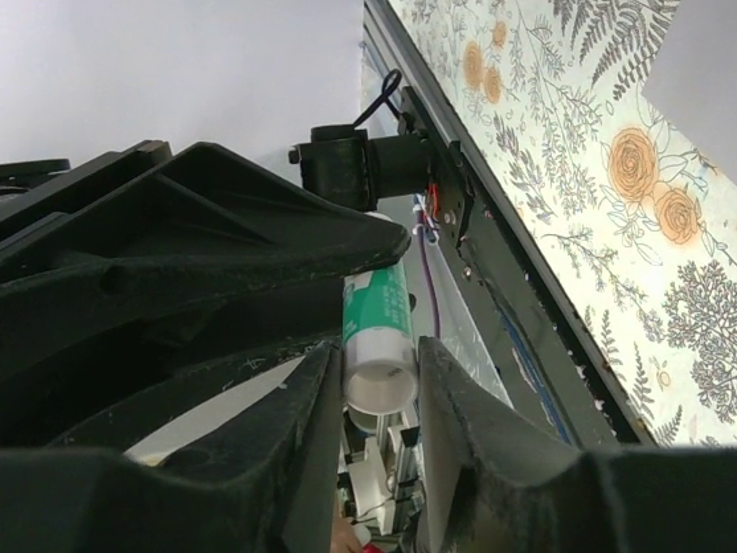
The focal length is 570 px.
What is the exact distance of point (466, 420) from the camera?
0.086m

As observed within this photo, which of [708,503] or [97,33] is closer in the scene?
[708,503]

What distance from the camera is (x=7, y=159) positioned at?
0.805 meters

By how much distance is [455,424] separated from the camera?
0.086 m

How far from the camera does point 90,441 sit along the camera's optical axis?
163 mm

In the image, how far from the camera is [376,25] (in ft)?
2.405

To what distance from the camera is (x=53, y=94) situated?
75.6 cm

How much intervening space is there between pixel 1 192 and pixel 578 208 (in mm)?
305

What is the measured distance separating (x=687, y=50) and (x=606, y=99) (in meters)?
0.064

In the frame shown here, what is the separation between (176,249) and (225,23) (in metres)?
0.673

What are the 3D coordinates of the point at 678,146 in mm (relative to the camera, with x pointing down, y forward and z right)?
(-62, 266, 147)

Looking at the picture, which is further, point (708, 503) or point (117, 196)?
point (117, 196)

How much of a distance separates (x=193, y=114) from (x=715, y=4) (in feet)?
2.392

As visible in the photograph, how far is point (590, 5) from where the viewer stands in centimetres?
31.1

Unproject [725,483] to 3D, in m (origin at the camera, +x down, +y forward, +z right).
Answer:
(0.012, 0.031, 0.020)

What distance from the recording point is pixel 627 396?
0.344m

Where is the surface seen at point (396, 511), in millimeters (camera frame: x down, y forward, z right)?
(451, 1098, 54)

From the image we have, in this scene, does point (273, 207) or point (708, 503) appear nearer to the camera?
point (708, 503)

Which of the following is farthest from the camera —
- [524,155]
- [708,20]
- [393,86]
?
[393,86]

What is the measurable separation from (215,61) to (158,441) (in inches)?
27.49

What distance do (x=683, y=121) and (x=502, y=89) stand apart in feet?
0.625

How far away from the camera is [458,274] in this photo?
1.915 feet

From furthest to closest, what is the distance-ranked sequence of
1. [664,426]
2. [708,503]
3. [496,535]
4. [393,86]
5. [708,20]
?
[393,86] → [664,426] → [708,20] → [496,535] → [708,503]
